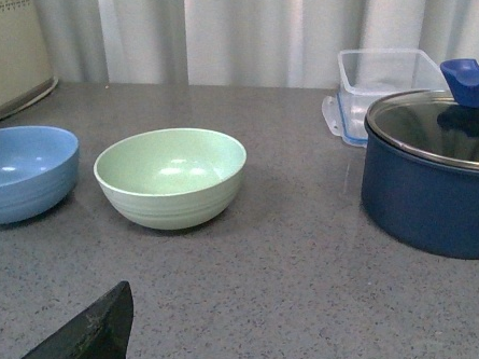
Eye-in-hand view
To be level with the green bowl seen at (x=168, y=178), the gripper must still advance 31.8 cm.
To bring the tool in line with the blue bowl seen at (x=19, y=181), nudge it left.
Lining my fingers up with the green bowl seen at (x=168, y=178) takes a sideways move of 10.9 cm left.
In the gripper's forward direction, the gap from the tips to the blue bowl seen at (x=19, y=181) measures 23.5 cm.
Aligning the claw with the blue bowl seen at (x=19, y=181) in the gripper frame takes 21.2 cm left and 9.6 cm down.
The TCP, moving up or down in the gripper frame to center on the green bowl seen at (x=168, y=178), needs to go 13.6 cm down.
